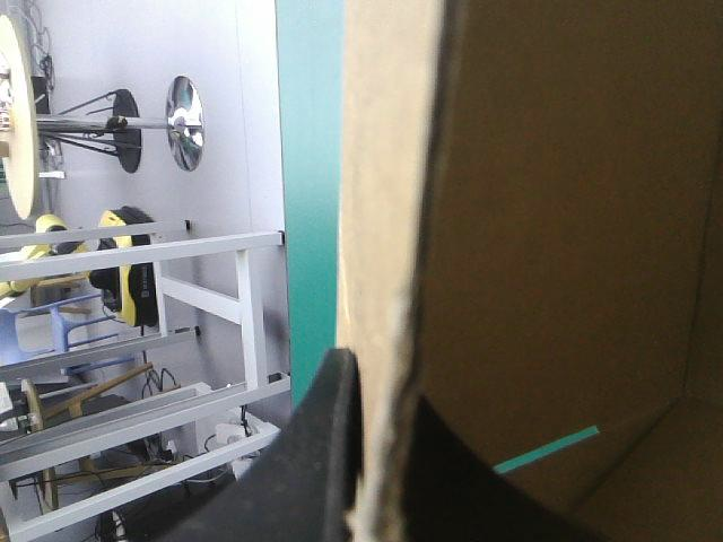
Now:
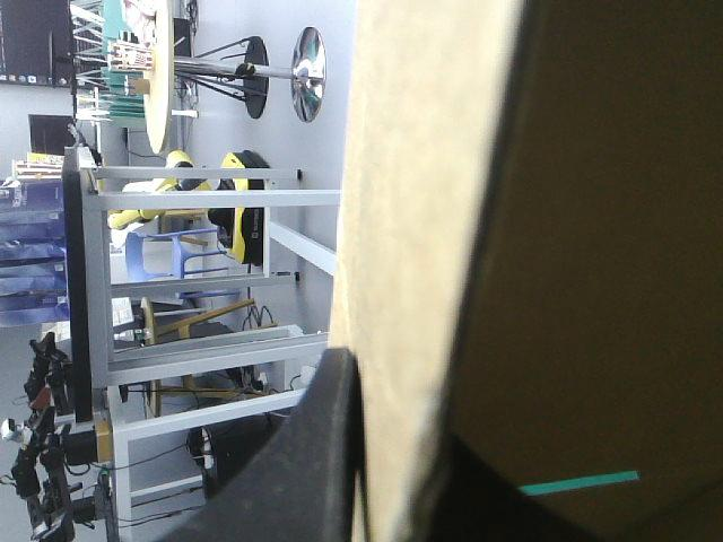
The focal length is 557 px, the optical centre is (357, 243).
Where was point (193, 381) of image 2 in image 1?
[92, 463]
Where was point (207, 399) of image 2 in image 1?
[112, 480]
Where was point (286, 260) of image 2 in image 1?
[183, 315]
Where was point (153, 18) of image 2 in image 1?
[6, 77]
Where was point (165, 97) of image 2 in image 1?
[30, 158]
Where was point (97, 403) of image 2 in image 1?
out of view
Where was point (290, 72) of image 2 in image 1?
[165, 122]
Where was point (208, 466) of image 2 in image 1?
out of view
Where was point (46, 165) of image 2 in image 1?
out of view
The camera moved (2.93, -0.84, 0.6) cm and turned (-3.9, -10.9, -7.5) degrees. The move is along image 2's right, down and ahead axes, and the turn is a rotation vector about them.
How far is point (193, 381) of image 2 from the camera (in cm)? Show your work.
Match in image 1: (92, 463)
Lens distortion: small
Without the rotation = (92, 463) rotated by (3.9, 10.9, 7.5) degrees = (195, 380)
Parallax in x = 195 − 193 = 2 px, too small to triangulate
Estimated depth ≈ 368.6 cm
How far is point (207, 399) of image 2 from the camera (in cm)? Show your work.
Match in image 1: (112, 480)
Lens distortion: small
Without the rotation = (112, 480) rotated by (3.9, 10.9, 7.5) degrees = (211, 399)
Parallax in x = 211 − 207 = 4 px, too small to triangulate
Estimated depth ≈ 361.7 cm
